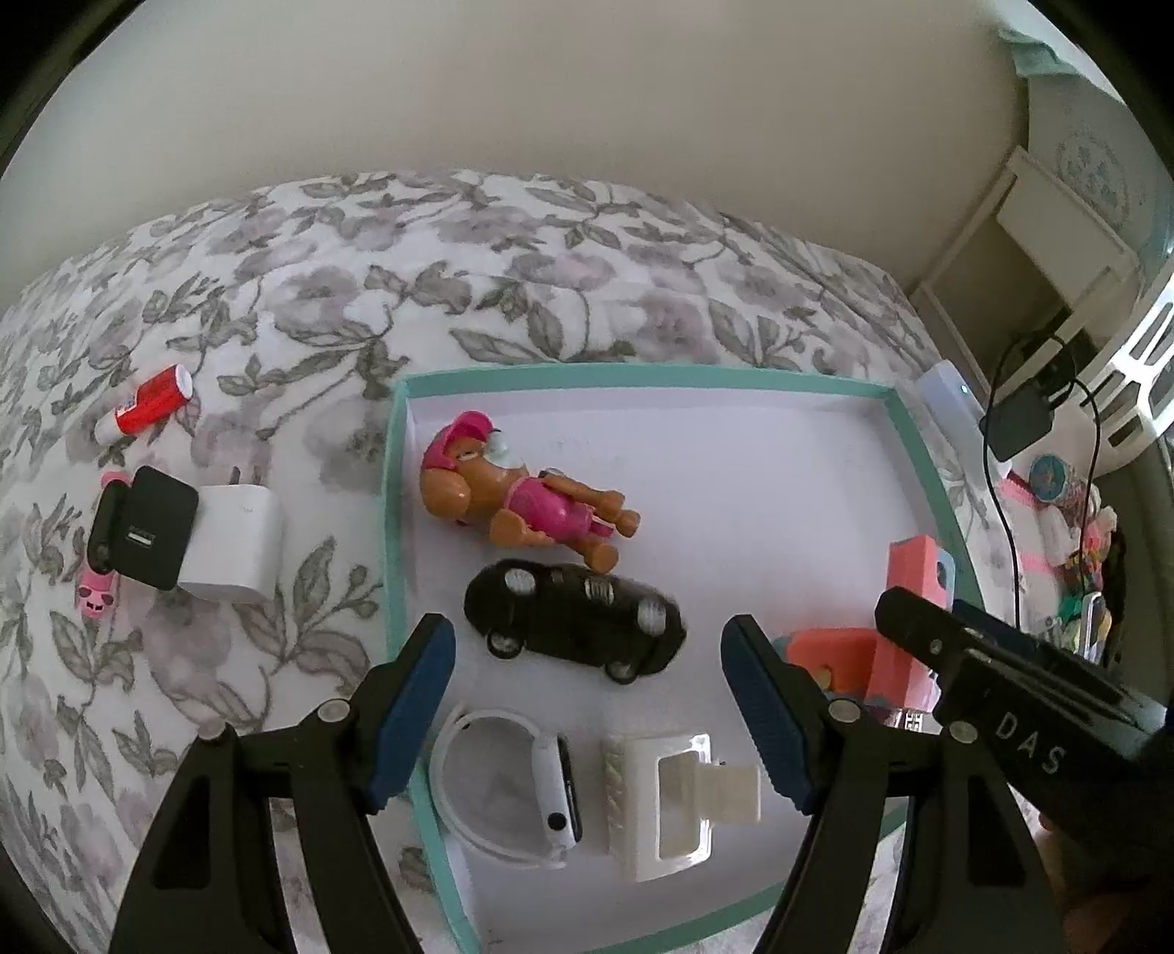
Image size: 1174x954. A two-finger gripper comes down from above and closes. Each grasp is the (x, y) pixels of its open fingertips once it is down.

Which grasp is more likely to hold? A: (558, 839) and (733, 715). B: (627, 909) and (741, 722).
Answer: B

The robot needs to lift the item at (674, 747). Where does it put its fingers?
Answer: [[657, 881], [663, 707]]

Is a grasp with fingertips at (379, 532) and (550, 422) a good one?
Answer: No

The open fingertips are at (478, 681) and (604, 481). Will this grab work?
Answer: Yes

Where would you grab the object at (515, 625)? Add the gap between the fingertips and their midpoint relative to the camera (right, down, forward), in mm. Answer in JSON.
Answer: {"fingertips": [[429, 613], [631, 515]], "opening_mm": 84, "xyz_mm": [-18, 20, 159]}

